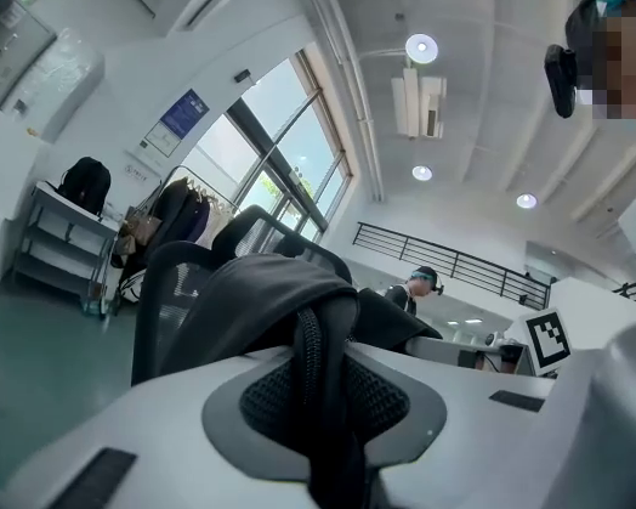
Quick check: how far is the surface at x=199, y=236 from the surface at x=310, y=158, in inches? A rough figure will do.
around 112 in
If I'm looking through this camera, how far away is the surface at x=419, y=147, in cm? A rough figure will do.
around 429 cm
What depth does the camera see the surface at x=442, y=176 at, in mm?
around 4718 mm
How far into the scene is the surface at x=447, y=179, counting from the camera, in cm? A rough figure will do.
around 468 cm
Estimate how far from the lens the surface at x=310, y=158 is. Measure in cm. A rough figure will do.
around 356 cm
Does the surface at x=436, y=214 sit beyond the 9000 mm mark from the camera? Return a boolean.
false
